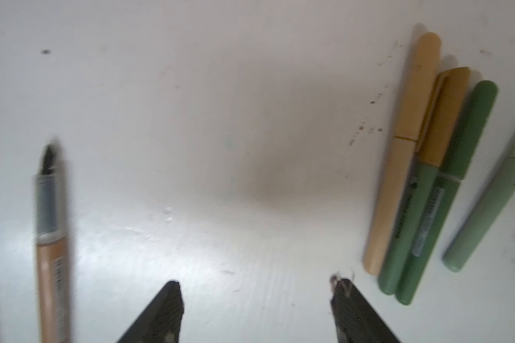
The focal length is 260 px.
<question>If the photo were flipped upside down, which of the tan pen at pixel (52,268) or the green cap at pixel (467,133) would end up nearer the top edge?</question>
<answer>the tan pen</answer>
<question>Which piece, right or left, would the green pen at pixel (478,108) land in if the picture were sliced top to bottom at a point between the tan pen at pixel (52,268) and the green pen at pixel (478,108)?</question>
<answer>right</answer>
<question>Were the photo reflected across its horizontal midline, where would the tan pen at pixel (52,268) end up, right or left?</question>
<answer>left</answer>
